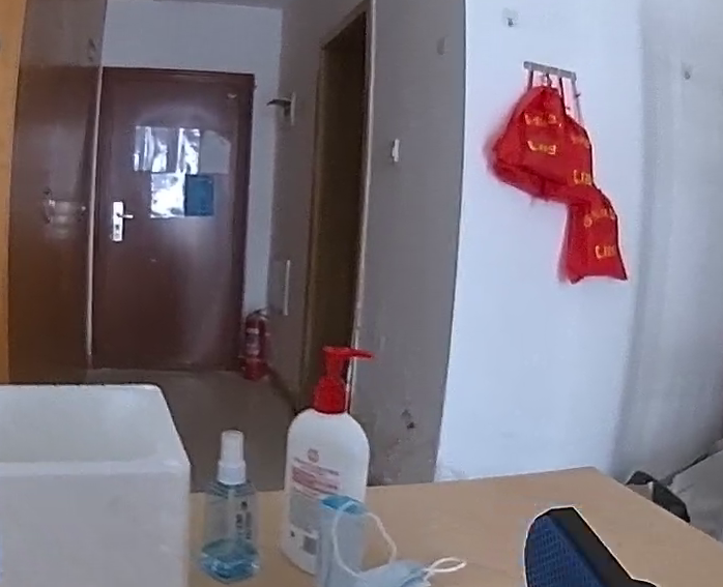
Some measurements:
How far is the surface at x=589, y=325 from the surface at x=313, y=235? 1.66 metres
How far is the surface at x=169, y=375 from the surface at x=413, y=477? 2.42 metres
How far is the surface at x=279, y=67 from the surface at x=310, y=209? 1.40 metres
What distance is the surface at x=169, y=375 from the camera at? 4.00 metres
